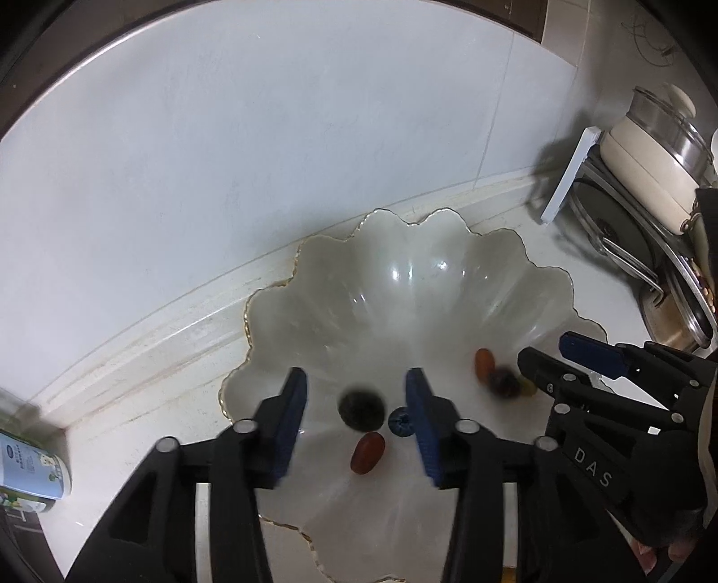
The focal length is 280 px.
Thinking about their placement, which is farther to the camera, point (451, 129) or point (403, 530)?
point (451, 129)

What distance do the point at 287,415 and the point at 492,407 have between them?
180 millimetres

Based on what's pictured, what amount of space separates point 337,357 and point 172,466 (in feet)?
0.54

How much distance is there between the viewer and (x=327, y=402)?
0.644ft

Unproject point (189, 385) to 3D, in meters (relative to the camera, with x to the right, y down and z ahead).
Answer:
(-0.151, 0.074, 0.210)

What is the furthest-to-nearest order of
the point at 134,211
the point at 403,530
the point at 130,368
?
the point at 130,368 > the point at 403,530 > the point at 134,211

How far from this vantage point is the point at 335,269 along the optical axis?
0.21 metres

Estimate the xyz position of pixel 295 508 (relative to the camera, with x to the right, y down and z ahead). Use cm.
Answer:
(-3.4, 11.6, 12.2)

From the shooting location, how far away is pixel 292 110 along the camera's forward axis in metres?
0.13

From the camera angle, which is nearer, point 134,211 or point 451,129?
point 134,211

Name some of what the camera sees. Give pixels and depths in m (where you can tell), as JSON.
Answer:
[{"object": "white labelled bottle", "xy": [32, 467]}, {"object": "blurred dark round fruit", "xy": [361, 411], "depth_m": 0.192}, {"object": "white scalloped bowl", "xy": [314, 287], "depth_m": 0.205}, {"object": "red fruit", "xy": [368, 453], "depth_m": 0.168}, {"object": "blueberry", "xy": [400, 422], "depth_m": 0.179}]

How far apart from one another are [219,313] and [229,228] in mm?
75

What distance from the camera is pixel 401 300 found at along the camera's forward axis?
23.9 cm

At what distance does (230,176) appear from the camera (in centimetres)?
14.1

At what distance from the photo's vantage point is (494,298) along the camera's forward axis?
0.749 feet

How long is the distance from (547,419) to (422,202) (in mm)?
232

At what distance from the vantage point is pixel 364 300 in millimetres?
230

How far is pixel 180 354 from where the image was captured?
0.21 meters
